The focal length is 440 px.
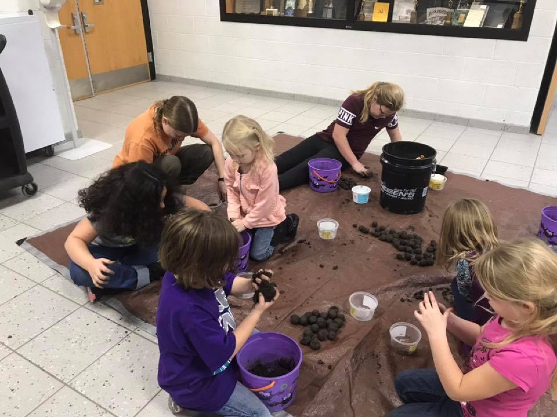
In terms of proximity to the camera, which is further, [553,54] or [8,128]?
[553,54]

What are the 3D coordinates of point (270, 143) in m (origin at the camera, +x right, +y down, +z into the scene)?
(-0.04, -0.32, 2.20)

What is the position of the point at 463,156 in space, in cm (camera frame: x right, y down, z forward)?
(159, -45, 377)

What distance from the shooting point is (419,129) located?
4438mm

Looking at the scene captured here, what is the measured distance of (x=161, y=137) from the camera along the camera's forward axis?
8.37 ft

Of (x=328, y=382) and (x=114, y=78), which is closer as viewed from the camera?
(x=328, y=382)

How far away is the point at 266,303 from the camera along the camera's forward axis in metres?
1.45

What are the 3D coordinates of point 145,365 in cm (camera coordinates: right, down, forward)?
(-53, 62, 173)

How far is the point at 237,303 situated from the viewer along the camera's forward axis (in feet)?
6.75

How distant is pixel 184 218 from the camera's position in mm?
1250

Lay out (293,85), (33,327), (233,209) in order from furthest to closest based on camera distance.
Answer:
(293,85) → (233,209) → (33,327)

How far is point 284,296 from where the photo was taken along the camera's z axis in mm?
2098

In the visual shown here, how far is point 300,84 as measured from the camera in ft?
17.5

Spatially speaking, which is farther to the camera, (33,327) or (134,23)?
(134,23)

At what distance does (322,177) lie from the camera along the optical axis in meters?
2.98

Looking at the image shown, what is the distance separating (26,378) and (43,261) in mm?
802

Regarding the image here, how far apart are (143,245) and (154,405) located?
667mm

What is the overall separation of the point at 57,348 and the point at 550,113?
17.8ft

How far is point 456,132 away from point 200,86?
11.3 feet

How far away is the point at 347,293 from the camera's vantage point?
6.93 feet

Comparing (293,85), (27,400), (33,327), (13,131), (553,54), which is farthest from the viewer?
(293,85)

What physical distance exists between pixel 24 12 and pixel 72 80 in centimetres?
210

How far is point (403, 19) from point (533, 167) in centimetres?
208
